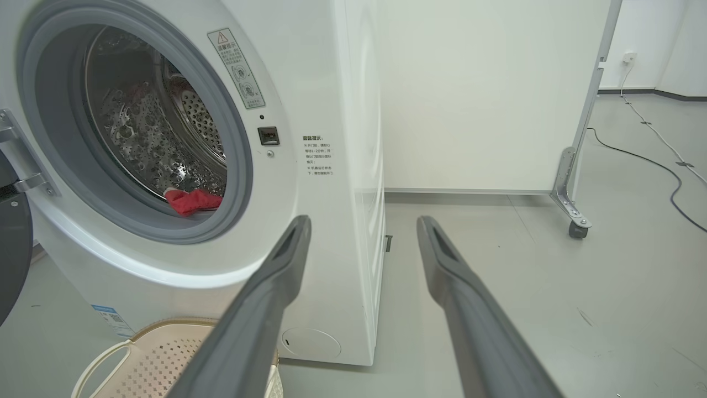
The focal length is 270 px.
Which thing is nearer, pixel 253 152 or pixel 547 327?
pixel 253 152

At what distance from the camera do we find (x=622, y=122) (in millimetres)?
1615

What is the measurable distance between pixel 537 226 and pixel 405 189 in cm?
42.1

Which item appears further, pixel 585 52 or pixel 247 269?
pixel 585 52

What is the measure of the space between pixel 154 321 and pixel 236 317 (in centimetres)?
58.1

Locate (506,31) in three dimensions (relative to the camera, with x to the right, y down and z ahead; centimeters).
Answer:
(38.8, -47.0, 65.9)

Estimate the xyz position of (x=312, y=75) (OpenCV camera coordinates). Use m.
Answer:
(-0.036, -0.130, 0.243)

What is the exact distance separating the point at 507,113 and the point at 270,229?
743 millimetres

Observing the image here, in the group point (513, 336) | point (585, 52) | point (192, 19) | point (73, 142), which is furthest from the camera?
point (585, 52)

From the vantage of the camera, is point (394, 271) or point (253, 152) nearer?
point (253, 152)

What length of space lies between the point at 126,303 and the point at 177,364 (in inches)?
5.78

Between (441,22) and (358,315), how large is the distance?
0.728 m

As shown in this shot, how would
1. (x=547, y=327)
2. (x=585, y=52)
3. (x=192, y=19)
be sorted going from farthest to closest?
1. (x=585, y=52)
2. (x=547, y=327)
3. (x=192, y=19)

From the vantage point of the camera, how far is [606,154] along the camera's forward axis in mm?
1228

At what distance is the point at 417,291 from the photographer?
654 millimetres

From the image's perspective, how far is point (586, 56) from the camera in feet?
2.158

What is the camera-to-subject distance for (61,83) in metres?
0.332

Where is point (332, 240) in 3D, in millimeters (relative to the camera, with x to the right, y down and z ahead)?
(-25, 27, 338)

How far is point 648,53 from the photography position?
2.111 meters

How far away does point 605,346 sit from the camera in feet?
1.606

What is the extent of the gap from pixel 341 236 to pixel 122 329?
0.545 m

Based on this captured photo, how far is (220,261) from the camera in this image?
40.7 centimetres

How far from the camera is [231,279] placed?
0.406m
